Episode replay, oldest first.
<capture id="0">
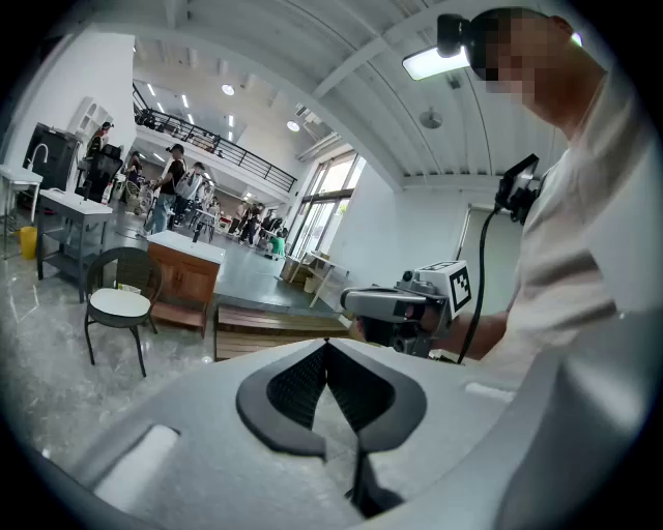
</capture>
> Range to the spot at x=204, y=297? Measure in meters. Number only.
1.07
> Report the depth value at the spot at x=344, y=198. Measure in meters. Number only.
4.08
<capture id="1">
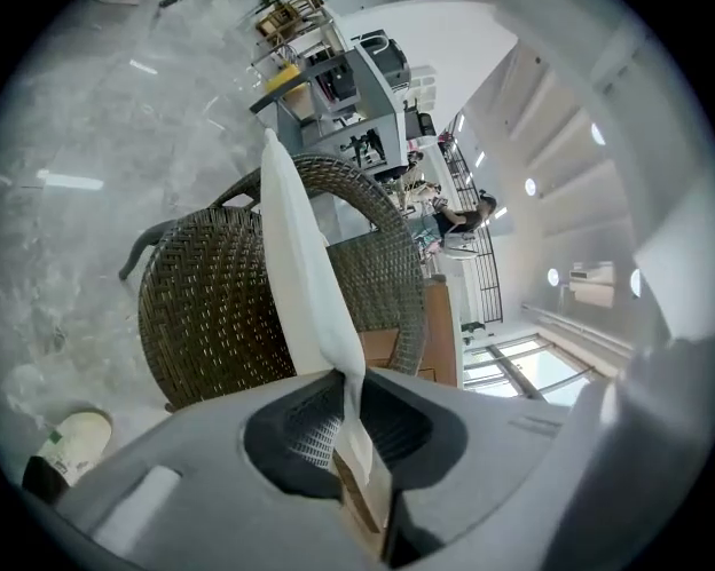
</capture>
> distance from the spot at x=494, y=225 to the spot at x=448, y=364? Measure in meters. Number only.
7.08
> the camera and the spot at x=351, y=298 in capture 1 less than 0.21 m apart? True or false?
False.
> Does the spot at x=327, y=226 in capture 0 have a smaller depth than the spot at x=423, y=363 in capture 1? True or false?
False.
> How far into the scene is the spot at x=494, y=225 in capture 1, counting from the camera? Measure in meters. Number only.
5.21
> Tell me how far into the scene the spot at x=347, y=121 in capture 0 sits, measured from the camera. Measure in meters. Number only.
1.50
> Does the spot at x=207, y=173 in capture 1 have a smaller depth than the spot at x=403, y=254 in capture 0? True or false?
True.
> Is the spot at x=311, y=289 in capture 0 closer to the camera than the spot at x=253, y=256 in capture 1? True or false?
False.
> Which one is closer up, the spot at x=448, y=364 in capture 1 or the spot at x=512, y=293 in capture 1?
spot at x=448, y=364 in capture 1
